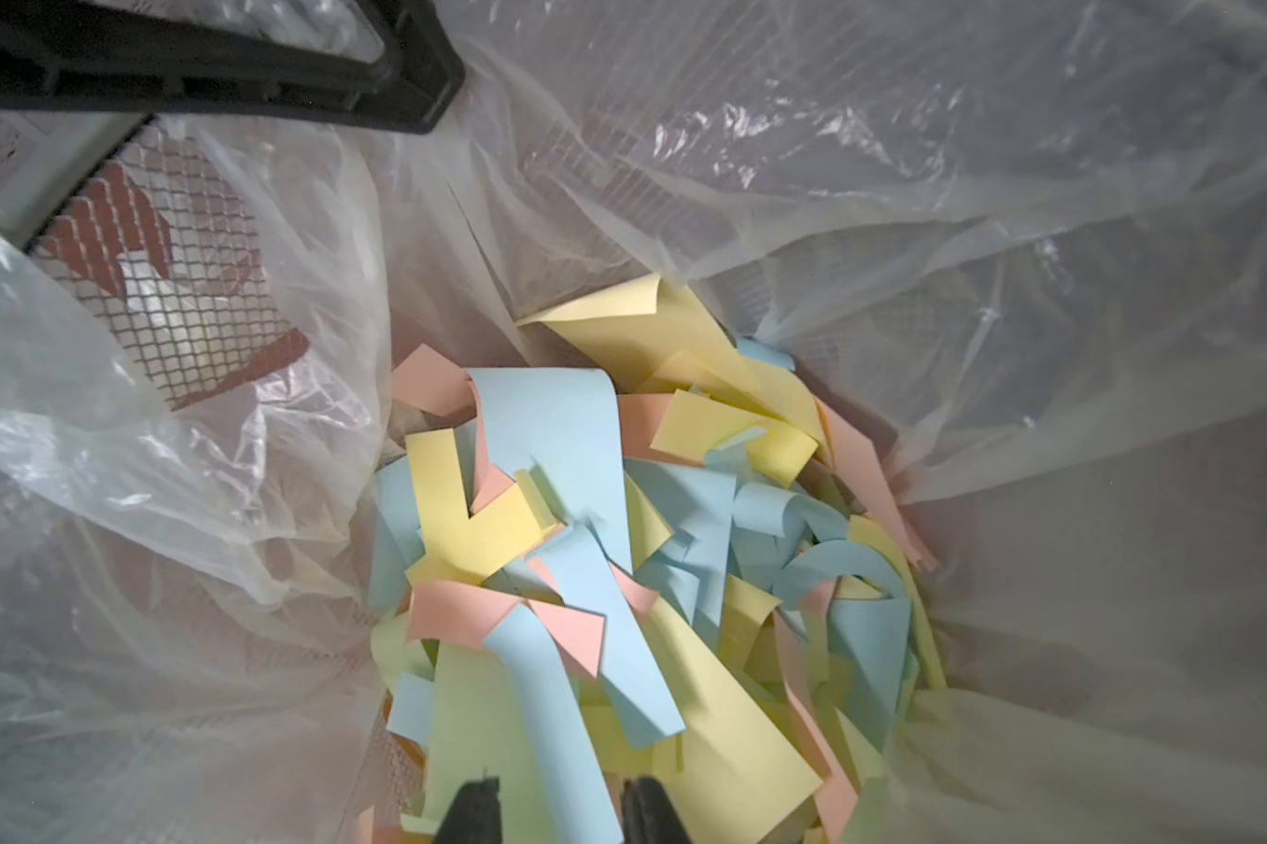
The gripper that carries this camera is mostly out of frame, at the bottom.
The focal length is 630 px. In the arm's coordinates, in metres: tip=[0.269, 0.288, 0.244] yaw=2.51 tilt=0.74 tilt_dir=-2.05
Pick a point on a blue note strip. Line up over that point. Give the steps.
Blue note strip: pixel (556, 737)
Where the gripper would land: (609, 740)
Gap right in the picture ≈ -0.013 m
Gap up in the picture ≈ 0.003 m
Picture right, in the arm's axes = (cos(yaw), sin(yaw)) = (cos(2.51), sin(2.51)) = (-0.807, 0.590)
Picture up, in the arm's axes = (-sin(yaw), cos(yaw)) = (-0.590, -0.807)
Move = gap right * picture right + gap up * picture up = -0.013 * (-0.807, 0.590) + 0.003 * (-0.590, -0.807) = (0.009, -0.010) m
New position = tip + move = (0.269, 0.288) + (0.009, -0.010) = (0.278, 0.278) m
Distance to move = sqrt(0.009^2 + (-0.010)^2) = 0.013 m
Lined up before moving (within 0.02 m)? 0.013 < 0.02, so yes
